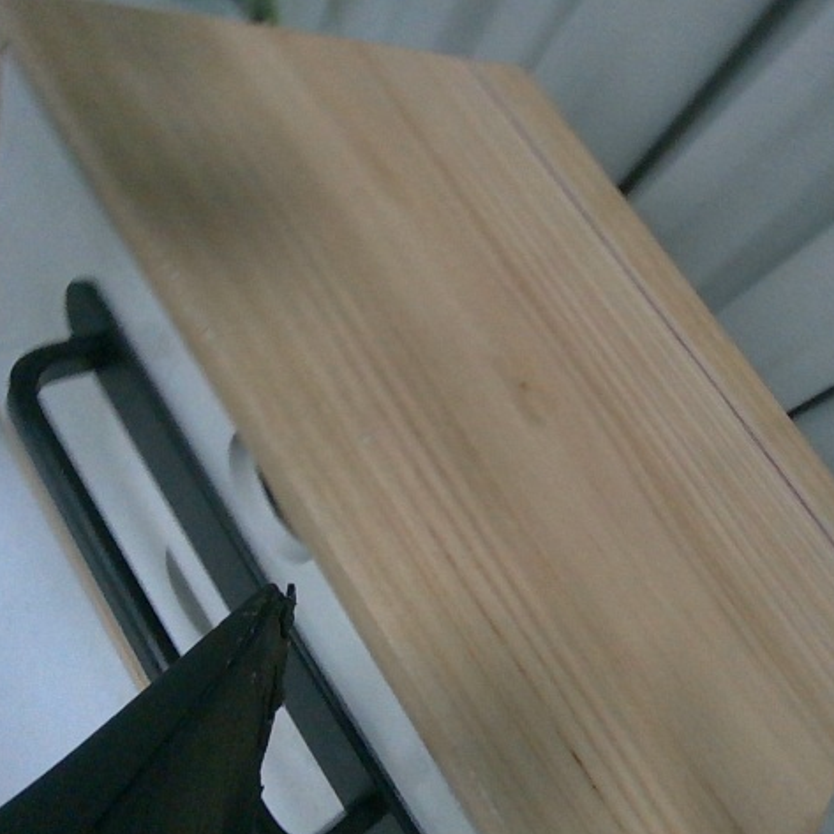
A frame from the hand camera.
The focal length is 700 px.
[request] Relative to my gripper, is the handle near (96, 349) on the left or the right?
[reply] left
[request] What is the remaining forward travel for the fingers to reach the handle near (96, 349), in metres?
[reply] 0.117 metres
